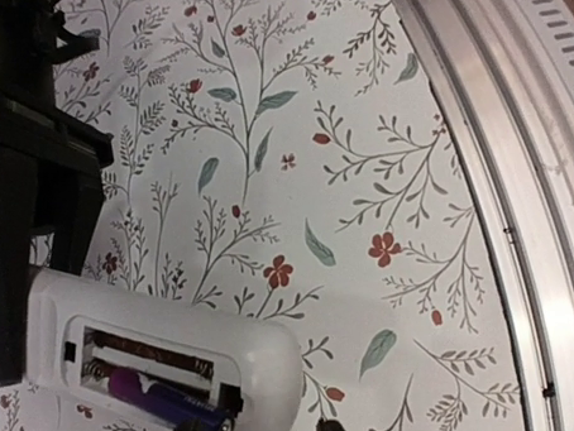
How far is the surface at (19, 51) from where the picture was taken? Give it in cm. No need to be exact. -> 14 cm.
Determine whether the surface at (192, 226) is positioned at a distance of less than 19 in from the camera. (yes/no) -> Yes.
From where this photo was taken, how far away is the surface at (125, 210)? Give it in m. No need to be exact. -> 0.29 m.
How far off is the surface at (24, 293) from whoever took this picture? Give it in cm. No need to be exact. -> 12 cm.
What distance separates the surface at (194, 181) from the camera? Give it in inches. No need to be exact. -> 11 in.
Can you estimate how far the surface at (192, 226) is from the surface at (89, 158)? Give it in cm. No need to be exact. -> 12 cm.
